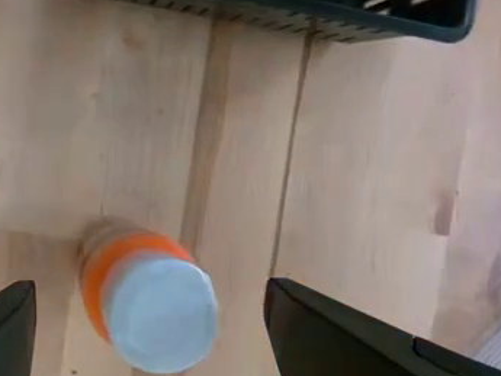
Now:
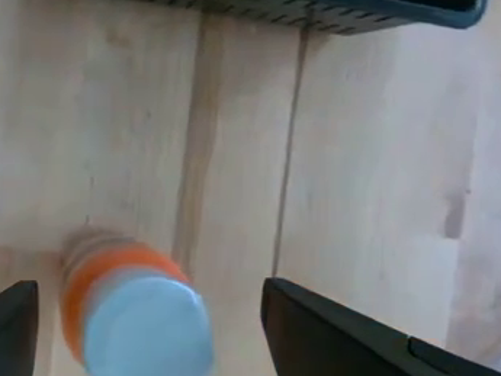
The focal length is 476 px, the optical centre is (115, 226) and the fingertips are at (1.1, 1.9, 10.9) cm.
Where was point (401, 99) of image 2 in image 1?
[396, 104]
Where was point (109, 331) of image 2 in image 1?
[128, 307]
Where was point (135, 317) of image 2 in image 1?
[152, 292]
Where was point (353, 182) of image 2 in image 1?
[349, 179]
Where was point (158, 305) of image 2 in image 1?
[170, 285]
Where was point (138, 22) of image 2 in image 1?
[153, 27]
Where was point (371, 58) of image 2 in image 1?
[369, 65]
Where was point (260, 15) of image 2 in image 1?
[267, 23]
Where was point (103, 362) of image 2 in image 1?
[124, 330]
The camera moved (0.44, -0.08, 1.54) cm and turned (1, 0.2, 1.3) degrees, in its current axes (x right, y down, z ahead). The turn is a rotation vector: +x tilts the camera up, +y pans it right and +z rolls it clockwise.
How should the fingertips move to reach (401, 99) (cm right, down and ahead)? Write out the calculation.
Same point in image 1: (396, 104)
Lens distortion: small
Without the rotation = (396, 104) rotated by (-1, -0.2, -1.3) degrees = (390, 107)
Shift in x = 390 - 401 = -11 px
Pixels from centre = 390 - 115 = 275 px
Depth = (focal length * move right - pixels from centre * move ahead) / shift = (476 * 0.44 - 275 * 1.54) / (-11) = (209.44 - 423.5) / (-11) = -214.06 / (-11) = 19.5 cm
Right of the camera: about 11.9 cm
Down from the camera: about -5.3 cm
From the fingertips = (right, down, depth) - fingertips = (11.9, -5.3, 19.5) - (1.1, 1.9, 10.9) = (10.8, -7.2, 8.6) cm
Would closing now pinch that exact spot? no
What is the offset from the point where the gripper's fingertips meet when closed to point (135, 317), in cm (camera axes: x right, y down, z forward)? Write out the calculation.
Same point in image 1: (152, 292)
Lens distortion: small
Without the rotation = (152, 292) rotated by (-1, -0.2, -1.3) degrees = (152, 300)
Shift in x = 152 - 135 = 17 px
Pixels from centre = 152 - 115 = 37 px
Depth = (focal length * move right - pixels from centre * move ahead) / shift = (476 * 0.44 - 37 * 1.54) / 17 = (209.44 - 56.98) / 17 = 152.46 / 17 = 9.0 cm
Right of the camera = (x - centre x) * depth / focal length = (135 - 115) * 9.0 / 476 = 0.4 cm
Down from the camera = (y - centre y) * depth / focal length = (317 - 226) * 9.0 / 476 = 1.7 cm
From the fingertips = (right, down, depth) - fingertips = (0.4, 1.7, 9.0) - (1.1, 1.9, 10.9) = (-0.7, -0.2, -1.9) cm
Would closing now pinch that exact spot? yes
